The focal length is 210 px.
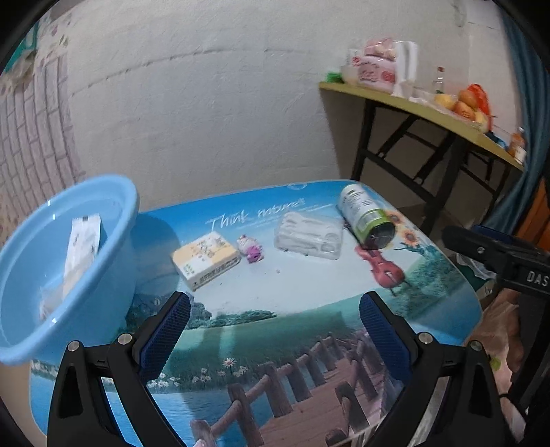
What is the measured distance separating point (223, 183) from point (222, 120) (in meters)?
0.244

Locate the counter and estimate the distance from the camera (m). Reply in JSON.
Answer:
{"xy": [275, 302], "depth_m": 0.194}

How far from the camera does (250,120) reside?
2.126ft

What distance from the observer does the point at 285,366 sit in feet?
0.478

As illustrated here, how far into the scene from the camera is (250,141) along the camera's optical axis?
0.701 meters

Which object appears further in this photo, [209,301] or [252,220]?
[252,220]

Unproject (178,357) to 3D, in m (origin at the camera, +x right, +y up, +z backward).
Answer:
(-0.081, -0.105, -0.143)

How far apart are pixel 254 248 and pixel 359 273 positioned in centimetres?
12.1

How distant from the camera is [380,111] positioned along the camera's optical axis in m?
0.644

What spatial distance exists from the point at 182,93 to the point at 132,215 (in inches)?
23.57

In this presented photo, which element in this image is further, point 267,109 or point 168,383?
point 267,109

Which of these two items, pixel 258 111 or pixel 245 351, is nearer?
pixel 245 351

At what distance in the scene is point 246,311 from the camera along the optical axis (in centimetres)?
18.5

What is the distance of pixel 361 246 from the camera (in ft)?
0.847

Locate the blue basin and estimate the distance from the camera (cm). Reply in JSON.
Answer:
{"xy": [114, 203], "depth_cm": 20.1}

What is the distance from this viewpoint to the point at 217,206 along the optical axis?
1.049 feet

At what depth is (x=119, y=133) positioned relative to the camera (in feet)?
1.682

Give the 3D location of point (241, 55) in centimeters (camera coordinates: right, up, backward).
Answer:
(-10.4, 55.9, -48.6)

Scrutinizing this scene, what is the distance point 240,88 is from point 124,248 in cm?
63.8
